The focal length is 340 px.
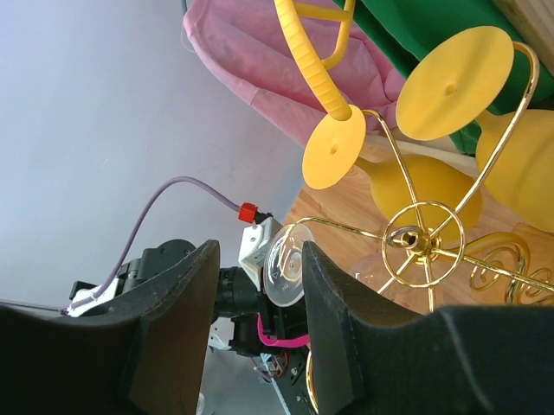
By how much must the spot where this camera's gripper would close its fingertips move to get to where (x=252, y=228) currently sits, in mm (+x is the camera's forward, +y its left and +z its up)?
(223, 18, -6)

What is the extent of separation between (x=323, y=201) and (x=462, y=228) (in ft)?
2.104

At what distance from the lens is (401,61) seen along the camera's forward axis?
265 mm

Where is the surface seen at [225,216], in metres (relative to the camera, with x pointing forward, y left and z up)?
(0.961, 0.139, -0.032)

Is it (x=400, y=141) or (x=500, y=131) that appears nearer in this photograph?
(x=500, y=131)

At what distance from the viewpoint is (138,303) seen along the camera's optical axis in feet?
0.263

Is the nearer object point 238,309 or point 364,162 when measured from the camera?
point 364,162

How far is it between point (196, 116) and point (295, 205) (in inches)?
13.71

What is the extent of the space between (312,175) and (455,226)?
4.76 inches

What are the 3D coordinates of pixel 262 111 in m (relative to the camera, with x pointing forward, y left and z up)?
(0.554, 0.019, 0.155)

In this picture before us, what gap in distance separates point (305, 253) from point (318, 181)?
0.519 ft

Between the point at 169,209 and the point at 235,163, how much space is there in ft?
0.697

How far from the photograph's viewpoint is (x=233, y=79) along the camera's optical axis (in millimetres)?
511

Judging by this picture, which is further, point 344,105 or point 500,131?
point 500,131

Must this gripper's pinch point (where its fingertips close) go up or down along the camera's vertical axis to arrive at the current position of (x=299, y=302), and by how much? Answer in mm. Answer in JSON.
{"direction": "down", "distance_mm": 98}

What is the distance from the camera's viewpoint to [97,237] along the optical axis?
33.20 inches

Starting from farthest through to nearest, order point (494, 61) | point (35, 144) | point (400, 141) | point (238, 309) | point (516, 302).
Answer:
1. point (35, 144)
2. point (400, 141)
3. point (238, 309)
4. point (516, 302)
5. point (494, 61)

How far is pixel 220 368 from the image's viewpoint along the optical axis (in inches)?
38.56

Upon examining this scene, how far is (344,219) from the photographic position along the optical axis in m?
0.754

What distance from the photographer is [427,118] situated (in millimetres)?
215

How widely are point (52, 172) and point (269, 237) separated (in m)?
0.643

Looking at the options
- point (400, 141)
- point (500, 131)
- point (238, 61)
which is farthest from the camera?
point (400, 141)

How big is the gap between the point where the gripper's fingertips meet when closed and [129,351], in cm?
9.4

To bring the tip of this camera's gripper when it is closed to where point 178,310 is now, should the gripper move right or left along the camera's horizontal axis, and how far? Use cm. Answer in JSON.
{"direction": "left", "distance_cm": 1.8}

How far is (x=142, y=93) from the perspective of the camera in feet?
2.488

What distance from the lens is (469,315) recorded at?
0.112 feet

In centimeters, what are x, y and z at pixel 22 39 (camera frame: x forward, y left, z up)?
(64.1, 48.3, 31.9)
